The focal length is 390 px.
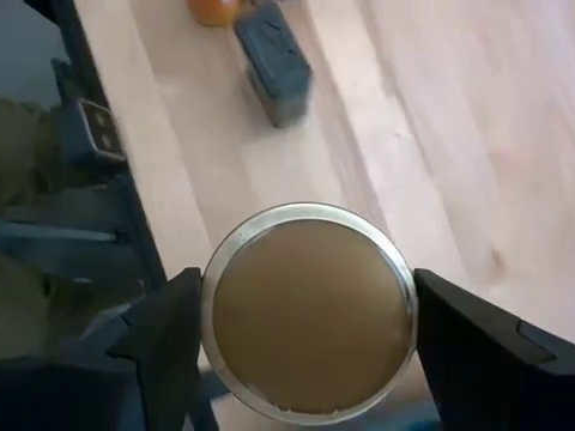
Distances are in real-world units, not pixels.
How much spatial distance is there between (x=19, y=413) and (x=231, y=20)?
33.7cm

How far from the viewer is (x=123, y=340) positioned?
0.206 ft

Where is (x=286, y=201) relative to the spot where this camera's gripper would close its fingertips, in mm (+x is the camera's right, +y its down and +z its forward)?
(-7, -30, 210)

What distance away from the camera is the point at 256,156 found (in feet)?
1.050

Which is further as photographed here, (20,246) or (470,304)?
(20,246)

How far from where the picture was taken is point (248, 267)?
9.8cm

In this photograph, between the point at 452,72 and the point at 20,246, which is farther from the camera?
the point at 20,246

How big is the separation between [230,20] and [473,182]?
237mm

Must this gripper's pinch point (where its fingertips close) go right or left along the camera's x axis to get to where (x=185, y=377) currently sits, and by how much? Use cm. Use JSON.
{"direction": "left", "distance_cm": 2.8}

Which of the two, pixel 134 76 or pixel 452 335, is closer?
pixel 452 335

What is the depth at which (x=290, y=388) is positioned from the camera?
0.316ft

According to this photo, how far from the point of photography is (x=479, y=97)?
0.316m

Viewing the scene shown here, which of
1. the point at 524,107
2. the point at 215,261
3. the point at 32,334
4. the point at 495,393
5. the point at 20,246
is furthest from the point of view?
the point at 20,246

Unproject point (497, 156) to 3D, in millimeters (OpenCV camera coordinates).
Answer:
(168, -48, 315)

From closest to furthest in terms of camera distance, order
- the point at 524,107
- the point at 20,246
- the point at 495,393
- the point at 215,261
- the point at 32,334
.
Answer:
the point at 495,393 < the point at 215,261 < the point at 524,107 < the point at 32,334 < the point at 20,246

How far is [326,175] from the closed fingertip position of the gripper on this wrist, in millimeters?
217

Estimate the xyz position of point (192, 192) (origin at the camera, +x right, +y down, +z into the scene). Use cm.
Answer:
(-8.0, -2.0, 32.1)

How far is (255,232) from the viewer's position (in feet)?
0.325

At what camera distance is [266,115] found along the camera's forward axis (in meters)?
0.320

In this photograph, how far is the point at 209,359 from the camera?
97 millimetres

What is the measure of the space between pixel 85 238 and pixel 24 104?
0.548 metres

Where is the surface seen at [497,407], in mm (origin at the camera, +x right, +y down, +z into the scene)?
(38, 35, 70)

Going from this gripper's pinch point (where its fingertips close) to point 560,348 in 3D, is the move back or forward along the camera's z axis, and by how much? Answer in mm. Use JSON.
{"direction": "back", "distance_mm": 45}

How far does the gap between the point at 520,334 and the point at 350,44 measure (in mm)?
297

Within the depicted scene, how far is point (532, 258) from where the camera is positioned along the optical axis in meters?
0.313

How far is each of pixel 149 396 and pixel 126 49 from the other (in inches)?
13.10

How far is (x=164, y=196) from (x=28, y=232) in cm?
98.1
